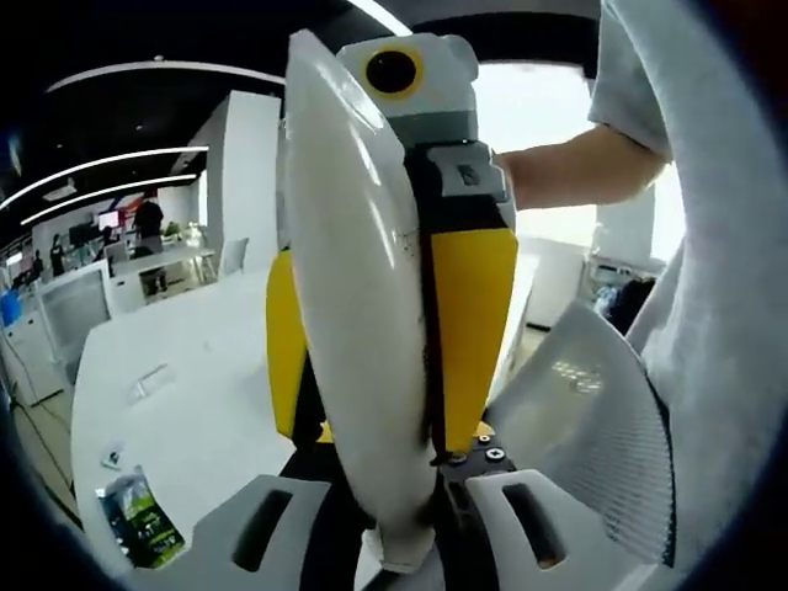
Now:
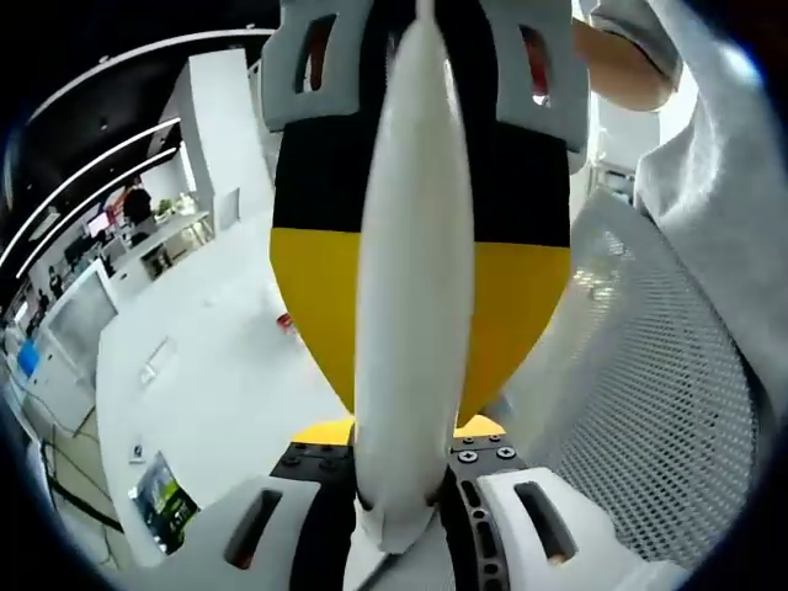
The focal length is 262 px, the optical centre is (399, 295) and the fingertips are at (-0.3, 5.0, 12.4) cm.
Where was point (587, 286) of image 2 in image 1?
[570, 376]
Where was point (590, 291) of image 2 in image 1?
[573, 380]
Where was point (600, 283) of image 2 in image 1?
[582, 375]
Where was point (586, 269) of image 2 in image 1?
[567, 361]
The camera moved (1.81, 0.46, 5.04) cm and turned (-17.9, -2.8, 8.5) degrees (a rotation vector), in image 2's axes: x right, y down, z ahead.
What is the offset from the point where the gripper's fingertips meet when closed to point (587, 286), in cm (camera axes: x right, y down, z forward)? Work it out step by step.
Same point in image 1: (570, 376)
Lens distortion: too large to triangulate
Estimated depth: about 20.9 cm
Right of the camera: about 18.6 cm
Down from the camera: about -0.9 cm
From the fingertips = (right, down, depth) - fingertips = (18.6, -0.9, 20.9) - (-0.3, 5.0, 12.4) = (18.9, -5.9, 8.5) cm
Between the fingers? no
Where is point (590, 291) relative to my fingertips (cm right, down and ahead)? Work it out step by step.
Same point in image 1: (573, 380)
Lens distortion: too large to triangulate
Estimated depth: about 20.5 cm
Right of the camera: about 18.6 cm
Down from the camera: about -0.4 cm
From the fingertips = (right, down, depth) - fingertips = (18.6, -0.4, 20.5) - (-0.3, 5.0, 12.4) = (18.9, -5.4, 8.1) cm
Between the fingers? no
